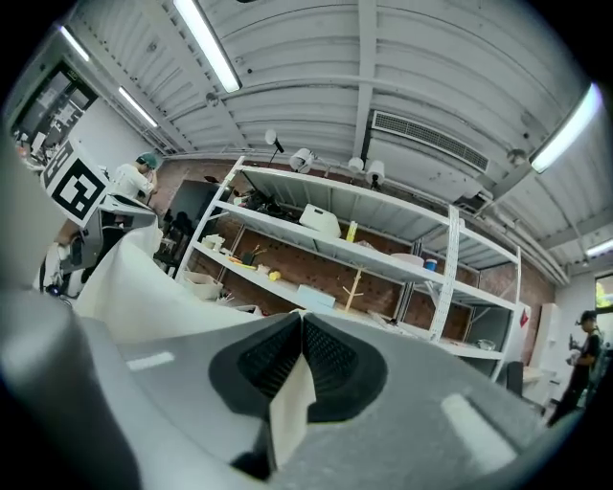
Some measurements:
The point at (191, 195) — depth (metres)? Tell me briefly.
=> Around 1.58 m.
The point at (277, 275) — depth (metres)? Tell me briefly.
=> Around 1.06 m.
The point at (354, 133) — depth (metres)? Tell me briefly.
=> Around 1.43 m.
